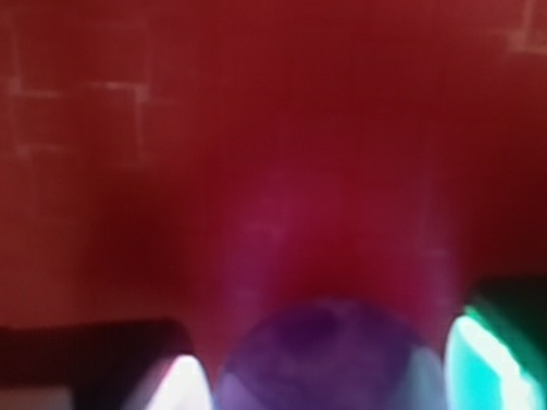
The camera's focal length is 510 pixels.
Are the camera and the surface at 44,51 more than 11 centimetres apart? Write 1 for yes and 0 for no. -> 0
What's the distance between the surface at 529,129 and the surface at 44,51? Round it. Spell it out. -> six centimetres
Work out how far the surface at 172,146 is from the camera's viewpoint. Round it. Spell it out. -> six centimetres
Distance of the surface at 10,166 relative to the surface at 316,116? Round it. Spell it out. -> four centimetres
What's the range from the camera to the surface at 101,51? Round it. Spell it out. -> six centimetres
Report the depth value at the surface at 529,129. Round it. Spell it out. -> six centimetres
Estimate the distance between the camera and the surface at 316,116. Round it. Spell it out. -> six centimetres
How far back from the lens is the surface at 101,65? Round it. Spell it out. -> six centimetres
